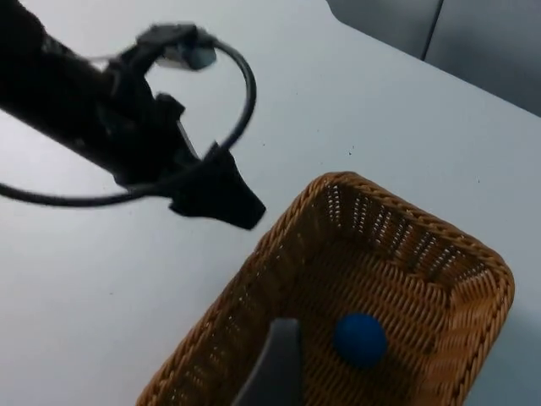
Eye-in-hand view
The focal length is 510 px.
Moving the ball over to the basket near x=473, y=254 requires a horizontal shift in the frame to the right.
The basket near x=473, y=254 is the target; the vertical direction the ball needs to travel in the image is up.
